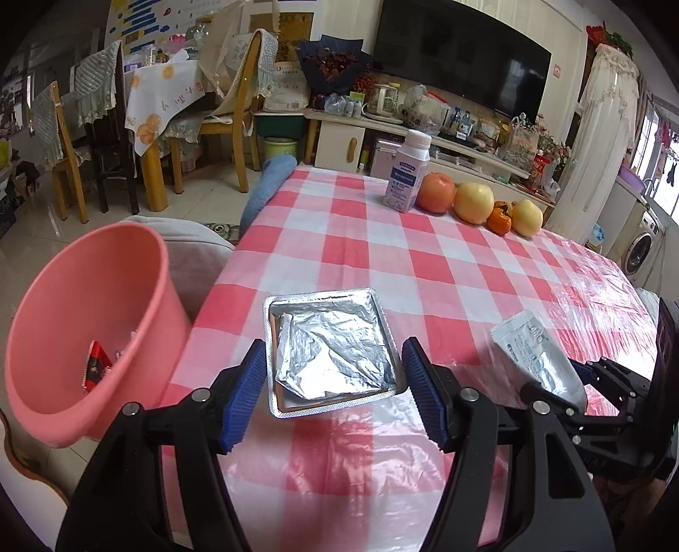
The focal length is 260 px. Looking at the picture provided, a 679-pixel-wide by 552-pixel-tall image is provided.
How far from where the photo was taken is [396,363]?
0.380ft

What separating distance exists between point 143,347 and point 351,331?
0.13 meters

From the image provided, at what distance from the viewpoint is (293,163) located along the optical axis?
0.48 metres

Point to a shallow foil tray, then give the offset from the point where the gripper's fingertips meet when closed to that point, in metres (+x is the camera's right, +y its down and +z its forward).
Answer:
[329,350], offset (-0.003, -0.001, -0.015)

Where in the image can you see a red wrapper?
[95,364]

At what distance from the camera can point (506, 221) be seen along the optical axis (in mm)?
412

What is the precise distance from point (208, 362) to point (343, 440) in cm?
11.8

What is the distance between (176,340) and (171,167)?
157.8 cm

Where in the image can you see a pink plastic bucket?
[92,322]

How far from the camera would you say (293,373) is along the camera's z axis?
108mm

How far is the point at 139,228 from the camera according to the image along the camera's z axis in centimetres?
19.8

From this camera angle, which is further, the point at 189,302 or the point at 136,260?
the point at 189,302

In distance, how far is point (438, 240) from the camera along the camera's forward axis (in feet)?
1.21

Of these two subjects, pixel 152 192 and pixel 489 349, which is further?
pixel 152 192

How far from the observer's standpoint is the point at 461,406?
6.7 centimetres

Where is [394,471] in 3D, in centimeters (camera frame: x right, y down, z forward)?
(4.0, 13.3, 13.9)

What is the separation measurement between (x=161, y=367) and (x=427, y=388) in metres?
0.18

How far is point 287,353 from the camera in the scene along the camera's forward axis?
0.11 metres

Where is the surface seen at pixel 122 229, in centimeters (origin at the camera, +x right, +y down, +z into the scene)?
(-22.3, -4.9, 20.1)

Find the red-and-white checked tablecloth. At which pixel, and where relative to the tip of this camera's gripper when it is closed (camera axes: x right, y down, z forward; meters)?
(425, 263), offset (0.116, -0.053, 0.190)

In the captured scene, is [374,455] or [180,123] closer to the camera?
[374,455]
